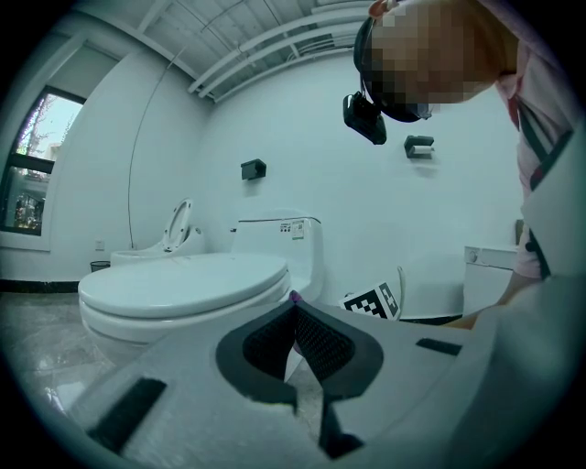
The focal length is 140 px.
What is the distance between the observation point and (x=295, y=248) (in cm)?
50.0

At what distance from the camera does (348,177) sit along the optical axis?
0.763 meters

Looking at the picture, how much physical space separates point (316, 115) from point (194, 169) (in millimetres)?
1565

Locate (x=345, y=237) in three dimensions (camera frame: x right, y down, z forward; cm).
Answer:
(29.5, 2.4, 75.1)

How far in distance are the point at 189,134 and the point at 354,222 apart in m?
2.192

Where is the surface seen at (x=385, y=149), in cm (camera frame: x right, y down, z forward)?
(56.8, -51.6, 67.9)

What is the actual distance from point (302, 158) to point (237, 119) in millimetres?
1086

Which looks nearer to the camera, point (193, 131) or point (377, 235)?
point (377, 235)

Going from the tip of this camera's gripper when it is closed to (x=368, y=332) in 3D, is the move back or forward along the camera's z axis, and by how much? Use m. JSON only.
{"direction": "back", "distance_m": 0.050}

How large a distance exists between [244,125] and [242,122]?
0.327 feet

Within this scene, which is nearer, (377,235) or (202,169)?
(377,235)

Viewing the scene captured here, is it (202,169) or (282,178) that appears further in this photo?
(202,169)

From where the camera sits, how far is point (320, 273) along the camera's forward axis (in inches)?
21.08

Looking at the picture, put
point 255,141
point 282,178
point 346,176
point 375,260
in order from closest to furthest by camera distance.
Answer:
1. point 375,260
2. point 346,176
3. point 282,178
4. point 255,141

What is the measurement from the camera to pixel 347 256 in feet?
2.427

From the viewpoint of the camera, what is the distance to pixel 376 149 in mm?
701

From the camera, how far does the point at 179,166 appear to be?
128.1 cm

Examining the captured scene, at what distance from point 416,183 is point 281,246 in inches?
32.30

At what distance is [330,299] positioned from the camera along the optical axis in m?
0.755

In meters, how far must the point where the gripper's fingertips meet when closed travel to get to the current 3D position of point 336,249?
0.700

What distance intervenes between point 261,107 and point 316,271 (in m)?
1.614

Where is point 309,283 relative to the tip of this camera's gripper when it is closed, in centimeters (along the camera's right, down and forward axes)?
(4.1, 10.2, 30.3)

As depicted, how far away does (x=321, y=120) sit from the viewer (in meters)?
0.849

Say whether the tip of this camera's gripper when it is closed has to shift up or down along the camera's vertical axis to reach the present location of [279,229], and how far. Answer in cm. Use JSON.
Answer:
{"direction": "up", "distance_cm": 7.0}

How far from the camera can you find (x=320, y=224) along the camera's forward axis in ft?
1.889

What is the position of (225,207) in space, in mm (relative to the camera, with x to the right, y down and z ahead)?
(-600, -231, 1143)

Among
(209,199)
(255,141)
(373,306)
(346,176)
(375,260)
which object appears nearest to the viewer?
(373,306)
